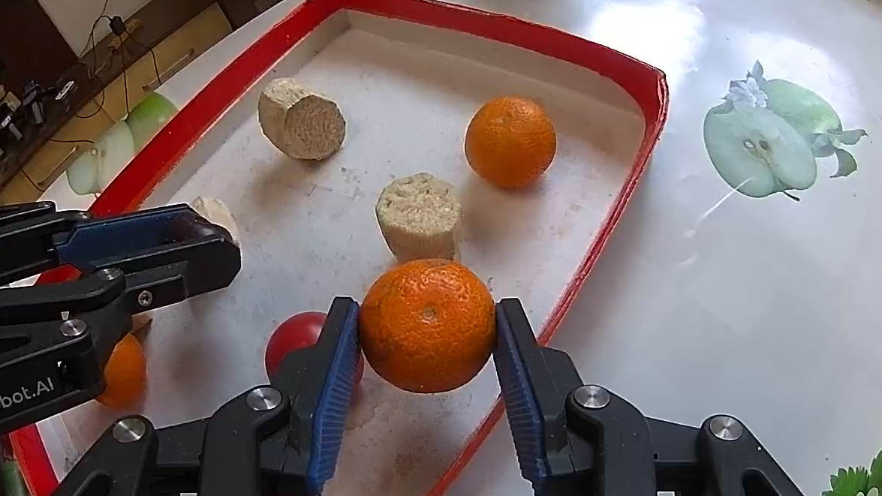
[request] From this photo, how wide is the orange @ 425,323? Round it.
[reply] 3 cm.
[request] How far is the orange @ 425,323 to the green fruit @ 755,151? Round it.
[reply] 17 cm.
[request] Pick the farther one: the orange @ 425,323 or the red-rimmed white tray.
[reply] The red-rimmed white tray.
